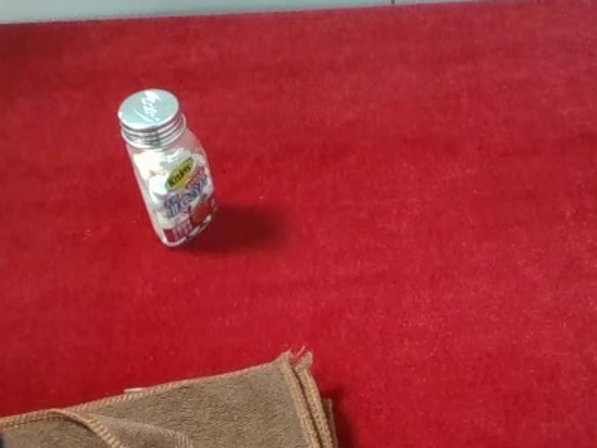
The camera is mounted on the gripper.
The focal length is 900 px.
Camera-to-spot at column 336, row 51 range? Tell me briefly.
Looks like 63.3 centimetres.
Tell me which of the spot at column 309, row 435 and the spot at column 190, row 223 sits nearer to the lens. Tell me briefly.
Going with the spot at column 309, row 435.
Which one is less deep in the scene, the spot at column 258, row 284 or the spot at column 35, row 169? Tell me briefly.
The spot at column 258, row 284 is nearer the lens.
